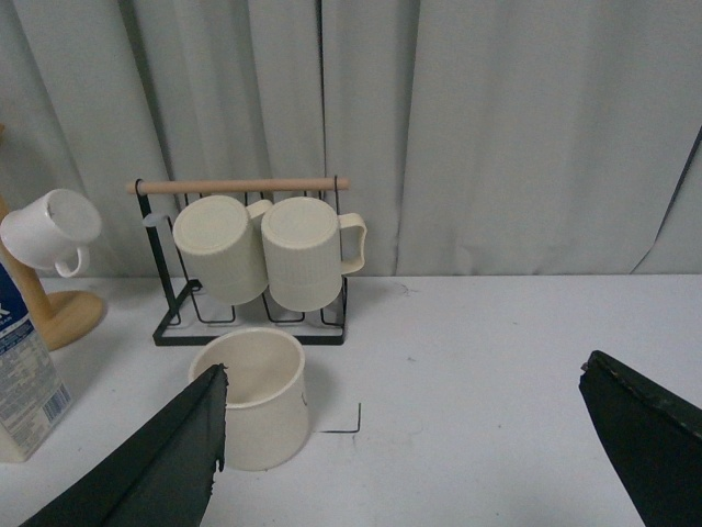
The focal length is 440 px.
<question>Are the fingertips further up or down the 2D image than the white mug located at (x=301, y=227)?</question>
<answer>down</answer>
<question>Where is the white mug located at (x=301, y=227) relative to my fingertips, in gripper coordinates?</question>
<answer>5.7 centimeters left; 10.6 centimeters down; 30.5 centimeters forward</answer>
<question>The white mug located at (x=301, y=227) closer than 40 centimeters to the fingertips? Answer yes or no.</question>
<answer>yes</answer>
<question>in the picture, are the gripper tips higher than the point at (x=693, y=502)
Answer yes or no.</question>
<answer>yes</answer>
